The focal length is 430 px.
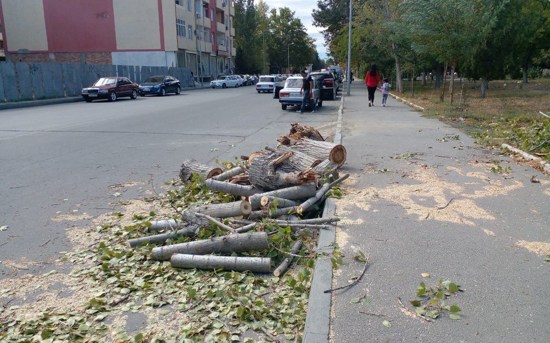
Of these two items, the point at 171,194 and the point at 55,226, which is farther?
the point at 171,194

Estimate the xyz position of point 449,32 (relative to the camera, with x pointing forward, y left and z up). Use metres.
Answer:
(17.39, -6.99, 5.57)

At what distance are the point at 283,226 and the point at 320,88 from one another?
19.5 metres

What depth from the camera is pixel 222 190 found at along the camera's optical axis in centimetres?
633

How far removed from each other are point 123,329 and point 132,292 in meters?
0.61

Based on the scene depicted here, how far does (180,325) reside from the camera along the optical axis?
3.51 meters

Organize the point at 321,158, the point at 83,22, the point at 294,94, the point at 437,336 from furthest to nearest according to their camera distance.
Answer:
the point at 83,22
the point at 294,94
the point at 321,158
the point at 437,336

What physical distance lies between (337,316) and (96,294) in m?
2.21

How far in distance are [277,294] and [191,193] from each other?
10.7 feet

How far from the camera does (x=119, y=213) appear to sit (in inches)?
241

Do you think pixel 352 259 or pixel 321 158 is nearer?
pixel 352 259

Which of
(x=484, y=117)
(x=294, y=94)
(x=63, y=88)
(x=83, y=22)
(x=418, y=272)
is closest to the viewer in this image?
(x=418, y=272)

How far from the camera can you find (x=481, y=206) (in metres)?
6.28

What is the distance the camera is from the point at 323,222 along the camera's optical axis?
5.48m

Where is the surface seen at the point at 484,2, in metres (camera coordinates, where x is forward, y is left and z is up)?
(17.02, -8.24, 6.61)

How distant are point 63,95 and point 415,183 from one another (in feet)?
91.0

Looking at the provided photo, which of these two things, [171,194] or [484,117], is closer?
[171,194]

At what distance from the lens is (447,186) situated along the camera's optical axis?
7.28 meters

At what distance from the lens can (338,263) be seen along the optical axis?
4.40m

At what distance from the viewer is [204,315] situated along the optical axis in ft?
12.0

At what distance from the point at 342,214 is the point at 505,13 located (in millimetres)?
20822

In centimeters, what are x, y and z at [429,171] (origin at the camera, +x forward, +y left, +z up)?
(832, -297, -1)

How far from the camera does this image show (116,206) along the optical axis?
648 cm
